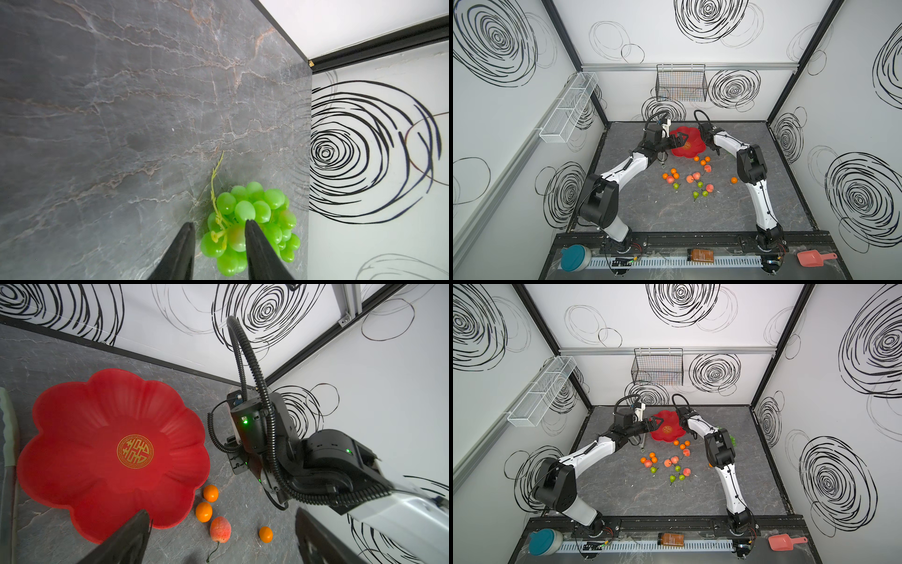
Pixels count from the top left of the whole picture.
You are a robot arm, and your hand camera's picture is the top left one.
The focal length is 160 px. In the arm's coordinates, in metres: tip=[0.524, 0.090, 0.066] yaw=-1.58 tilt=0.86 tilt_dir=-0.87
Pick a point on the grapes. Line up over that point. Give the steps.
Grapes: at (258, 209)
Where the gripper would land: (176, 204)
Offset right in the image ≈ 0.059 m
Offset up in the image ≈ -0.007 m
Image right, in the arm's axes = (cos(yaw), sin(yaw)) = (cos(-1.58), sin(-1.58)) = (-0.009, -1.000)
Image up, in the arm's axes = (-sin(yaw), cos(yaw)) = (1.000, -0.009)
Move = offset right · image right + offset up · image up = 0.059 · (-0.009, -1.000) + (-0.007) · (1.000, -0.009) = (-0.008, -0.059) m
New position = tip + move = (0.524, 0.090) + (-0.008, -0.059) = (0.516, 0.031) m
Distance to move = √((-0.008)² + (-0.059)²) = 0.060 m
Lined up before moving (within 0.02 m)? 0.060 ≥ 0.02, so no
